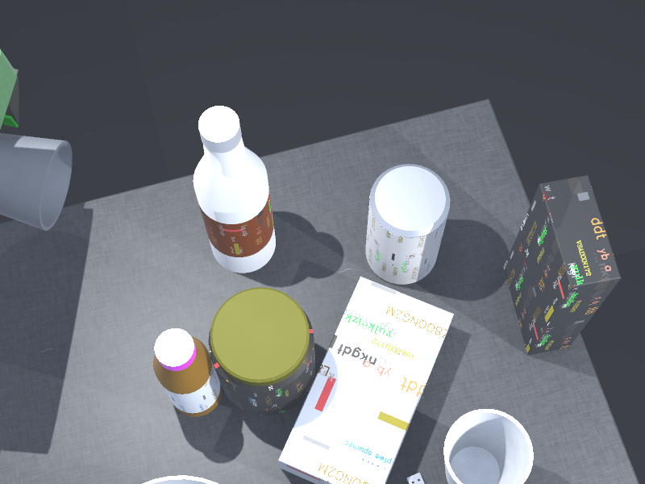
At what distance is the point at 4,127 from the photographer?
1862 millimetres

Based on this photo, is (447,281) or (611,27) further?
(611,27)

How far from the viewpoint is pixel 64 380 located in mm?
928

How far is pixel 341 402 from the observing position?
0.879 m

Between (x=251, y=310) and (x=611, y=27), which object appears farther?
(x=611, y=27)

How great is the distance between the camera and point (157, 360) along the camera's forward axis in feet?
2.683

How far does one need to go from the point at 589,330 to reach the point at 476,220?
805 millimetres

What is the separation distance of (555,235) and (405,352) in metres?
0.183

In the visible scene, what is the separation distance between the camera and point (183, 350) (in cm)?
79.4

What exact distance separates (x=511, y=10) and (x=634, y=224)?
0.466 metres

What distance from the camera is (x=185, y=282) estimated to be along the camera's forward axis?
3.155ft

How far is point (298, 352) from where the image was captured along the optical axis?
82.4 cm

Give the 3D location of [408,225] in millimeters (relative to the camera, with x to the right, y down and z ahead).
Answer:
(69, -13, 849)

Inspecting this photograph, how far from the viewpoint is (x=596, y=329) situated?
1715 mm

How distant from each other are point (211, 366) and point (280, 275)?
14.7 centimetres

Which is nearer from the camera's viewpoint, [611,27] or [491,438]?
[491,438]

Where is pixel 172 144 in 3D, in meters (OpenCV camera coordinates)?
(-0.264, -0.171, 1.847)

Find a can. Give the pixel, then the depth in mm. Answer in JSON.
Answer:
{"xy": [405, 223], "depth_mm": 850}
